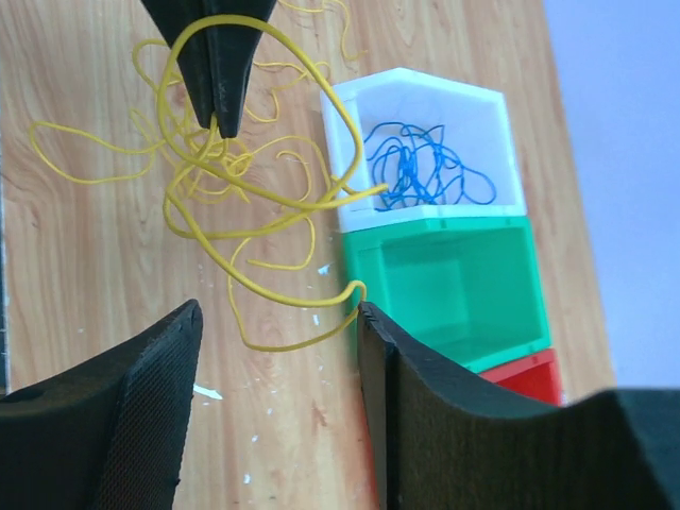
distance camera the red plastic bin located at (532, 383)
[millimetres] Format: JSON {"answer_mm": 413}
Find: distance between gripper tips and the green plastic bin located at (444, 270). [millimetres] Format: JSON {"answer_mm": 347}
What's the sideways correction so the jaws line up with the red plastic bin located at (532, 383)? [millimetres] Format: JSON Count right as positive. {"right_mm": 219}
